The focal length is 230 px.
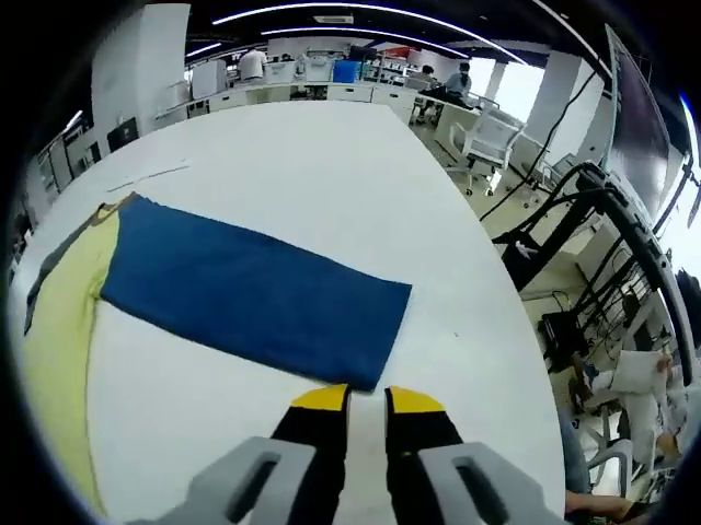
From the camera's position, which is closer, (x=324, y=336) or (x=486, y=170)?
(x=324, y=336)

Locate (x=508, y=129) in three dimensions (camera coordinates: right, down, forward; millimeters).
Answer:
(1311, -1355, 1433)

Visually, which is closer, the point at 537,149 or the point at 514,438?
the point at 514,438

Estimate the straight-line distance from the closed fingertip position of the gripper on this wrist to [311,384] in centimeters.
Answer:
4.5

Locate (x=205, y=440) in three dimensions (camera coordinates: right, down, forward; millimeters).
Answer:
(-99, 101, 94)

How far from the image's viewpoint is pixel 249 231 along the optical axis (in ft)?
0.650

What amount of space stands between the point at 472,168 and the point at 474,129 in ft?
2.256

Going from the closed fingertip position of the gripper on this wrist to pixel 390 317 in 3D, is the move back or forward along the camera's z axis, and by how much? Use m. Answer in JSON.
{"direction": "forward", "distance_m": 0.035}

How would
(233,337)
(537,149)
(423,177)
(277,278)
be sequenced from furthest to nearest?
(537,149) → (423,177) → (277,278) → (233,337)

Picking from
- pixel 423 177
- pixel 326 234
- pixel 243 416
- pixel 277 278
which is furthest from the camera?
pixel 423 177

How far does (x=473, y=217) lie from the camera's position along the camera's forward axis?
27.6 centimetres

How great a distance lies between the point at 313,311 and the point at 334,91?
7.127 feet

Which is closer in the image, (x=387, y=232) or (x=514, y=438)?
(x=514, y=438)

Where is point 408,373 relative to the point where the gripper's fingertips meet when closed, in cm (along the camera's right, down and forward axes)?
(1.9, 0.7, 1.7)

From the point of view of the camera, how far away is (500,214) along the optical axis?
6.213 ft

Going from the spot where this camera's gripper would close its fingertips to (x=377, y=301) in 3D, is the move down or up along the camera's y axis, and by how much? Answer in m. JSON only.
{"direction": "up", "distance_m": 0.040}

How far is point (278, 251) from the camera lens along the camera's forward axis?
0.188 m

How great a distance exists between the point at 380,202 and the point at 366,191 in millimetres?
27

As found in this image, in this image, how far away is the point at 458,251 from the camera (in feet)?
0.746

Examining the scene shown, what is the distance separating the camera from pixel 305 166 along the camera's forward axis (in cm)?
30.2

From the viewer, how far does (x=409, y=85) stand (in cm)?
288.0

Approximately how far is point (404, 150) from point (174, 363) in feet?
1.543

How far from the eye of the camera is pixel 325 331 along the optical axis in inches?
5.90

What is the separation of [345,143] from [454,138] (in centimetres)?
192.8

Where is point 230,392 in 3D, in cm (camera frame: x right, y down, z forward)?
(-8.5, 7.2, 11.9)

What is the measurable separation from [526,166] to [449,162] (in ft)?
3.329

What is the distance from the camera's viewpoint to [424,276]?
199mm
